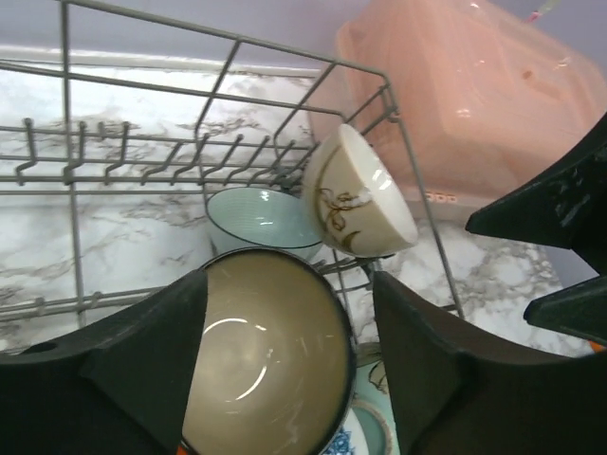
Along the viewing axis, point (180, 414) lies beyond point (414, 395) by 0.025 m.
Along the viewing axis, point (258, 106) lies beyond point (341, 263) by 0.073 m.
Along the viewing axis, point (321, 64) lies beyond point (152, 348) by 0.460 m.
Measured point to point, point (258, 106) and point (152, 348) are 0.428 m apart.
